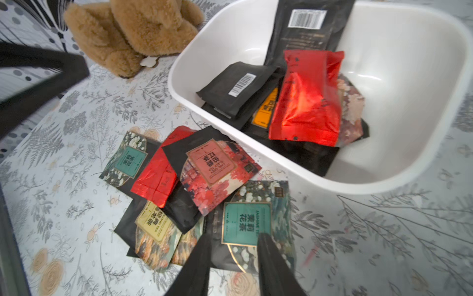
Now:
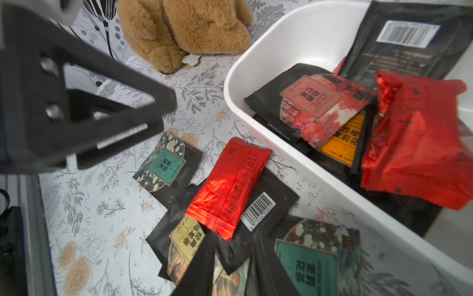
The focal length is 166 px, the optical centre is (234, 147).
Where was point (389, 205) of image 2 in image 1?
[302, 155]
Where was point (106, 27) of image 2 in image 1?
[62, 39]
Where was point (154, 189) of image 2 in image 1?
[120, 184]
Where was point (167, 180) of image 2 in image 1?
[131, 174]
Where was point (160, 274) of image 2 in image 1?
[127, 254]
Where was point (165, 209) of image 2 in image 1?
[131, 199]
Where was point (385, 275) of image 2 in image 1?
[307, 213]
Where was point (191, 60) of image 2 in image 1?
[149, 62]
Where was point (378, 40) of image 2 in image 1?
[289, 26]
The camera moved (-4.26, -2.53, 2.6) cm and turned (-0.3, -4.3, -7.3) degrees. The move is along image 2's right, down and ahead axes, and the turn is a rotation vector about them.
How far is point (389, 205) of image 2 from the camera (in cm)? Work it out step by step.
Match in image 1: (302, 155)
Lens distortion: small
Corrected for the turn = (302, 155) rotated by (0.3, 4.3, 7.3) degrees = (315, 164)
Disparity in x = 315 − 389 = -74 px
Pixels from centre = 315 − 234 = 81 px
Depth = (focal length × move right − pixels from centre × move ahead) / disparity = (166 × (-4.26) − 81 × 2.6) / (-74) = (-707.16 − 210.6) / (-74) = -917.76 / (-74) = 12.4 cm
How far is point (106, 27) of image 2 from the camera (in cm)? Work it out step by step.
Match in image 1: (62, 39)
Lens distortion: small, but non-square pixels can throw off triangulation
Estimated depth ≈ 43.0 cm
